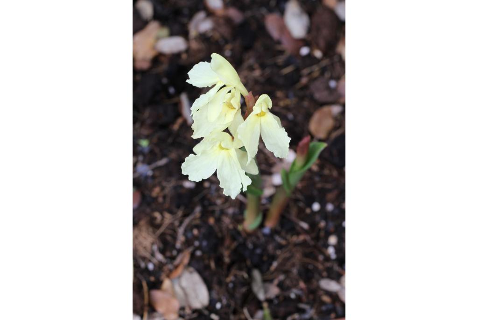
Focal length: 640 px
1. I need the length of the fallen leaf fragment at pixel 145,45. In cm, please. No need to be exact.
4
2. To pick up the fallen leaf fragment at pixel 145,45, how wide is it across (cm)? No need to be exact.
2
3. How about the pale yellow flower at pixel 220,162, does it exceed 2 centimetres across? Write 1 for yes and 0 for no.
1
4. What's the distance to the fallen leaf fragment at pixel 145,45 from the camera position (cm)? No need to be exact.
46
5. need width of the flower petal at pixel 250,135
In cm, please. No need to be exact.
1
